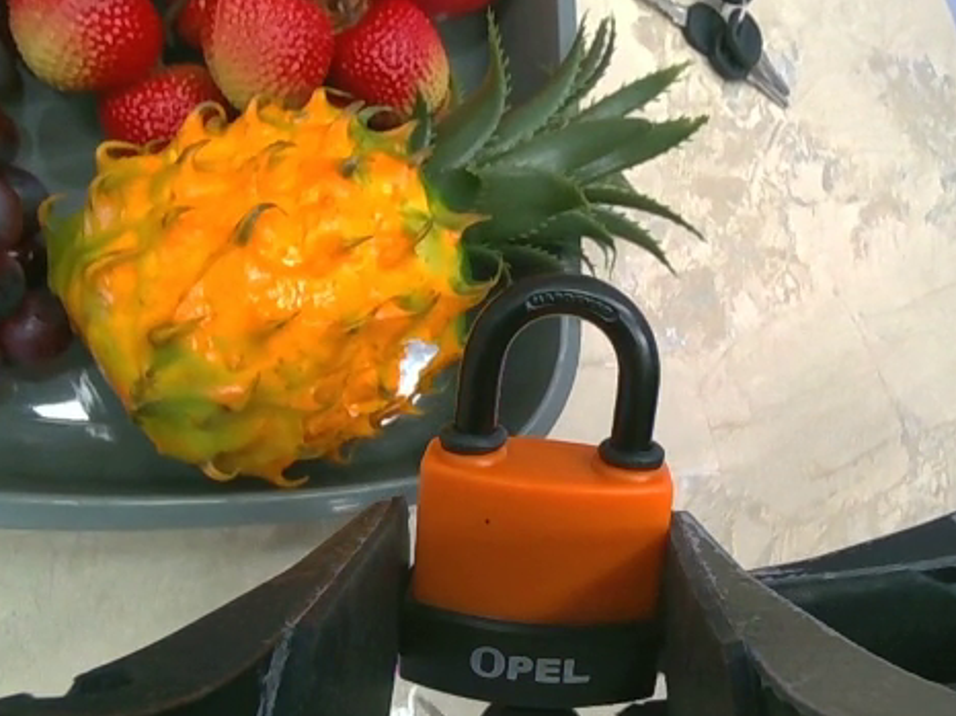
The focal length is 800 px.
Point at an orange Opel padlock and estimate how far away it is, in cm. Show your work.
Location: (544, 534)
Edges: (523, 705), (566, 276)
Span in the image = √((566 − 523)² + (705 − 276)²) = 431 px
True span ≈ 7.1 cm
Distance = focal length × true span / span in the image = 800 × 7.1 / 431 = 13.2 cm
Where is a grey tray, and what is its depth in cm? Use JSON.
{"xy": [46, 452], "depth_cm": 23.9}
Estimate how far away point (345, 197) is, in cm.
19.7
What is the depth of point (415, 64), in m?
0.252
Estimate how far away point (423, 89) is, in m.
0.258
